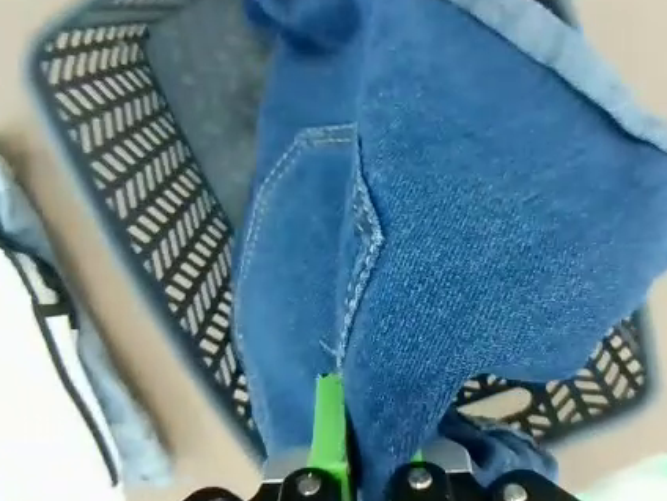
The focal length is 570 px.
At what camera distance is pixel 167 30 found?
12.79 inches

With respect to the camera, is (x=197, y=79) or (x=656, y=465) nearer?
(x=197, y=79)

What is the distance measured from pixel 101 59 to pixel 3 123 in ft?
0.45

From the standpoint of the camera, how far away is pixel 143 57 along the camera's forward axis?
32.8 centimetres

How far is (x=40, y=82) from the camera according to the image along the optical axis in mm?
224

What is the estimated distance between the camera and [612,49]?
0.32 meters

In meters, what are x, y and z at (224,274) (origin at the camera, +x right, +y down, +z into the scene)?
(-0.066, 0.014, 0.342)

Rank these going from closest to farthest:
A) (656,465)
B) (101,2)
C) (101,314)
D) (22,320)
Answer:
(101,2), (22,320), (101,314), (656,465)

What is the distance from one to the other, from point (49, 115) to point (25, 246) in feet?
0.54

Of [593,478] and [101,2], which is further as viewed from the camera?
[593,478]

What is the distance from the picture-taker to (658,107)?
1.077ft

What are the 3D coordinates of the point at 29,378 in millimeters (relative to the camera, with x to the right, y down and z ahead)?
(-230, 93, 382)

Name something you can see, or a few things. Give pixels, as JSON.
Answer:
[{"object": "jeans", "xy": [474, 237]}]

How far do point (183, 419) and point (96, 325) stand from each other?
0.11 meters

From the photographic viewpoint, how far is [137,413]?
41.8 centimetres

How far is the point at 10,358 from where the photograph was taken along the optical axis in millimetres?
377

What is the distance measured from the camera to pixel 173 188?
1.047ft

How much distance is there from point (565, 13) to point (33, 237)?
1.144 ft
